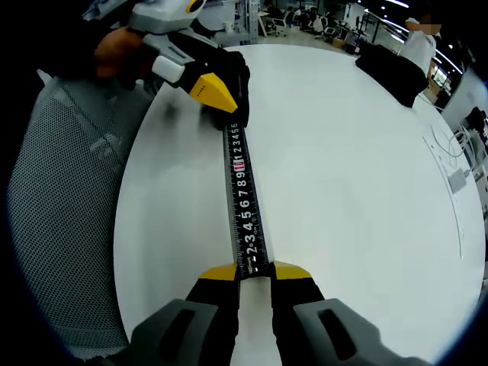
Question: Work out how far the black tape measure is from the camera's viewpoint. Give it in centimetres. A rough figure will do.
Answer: It's about 13 cm away.

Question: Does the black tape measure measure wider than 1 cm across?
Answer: yes

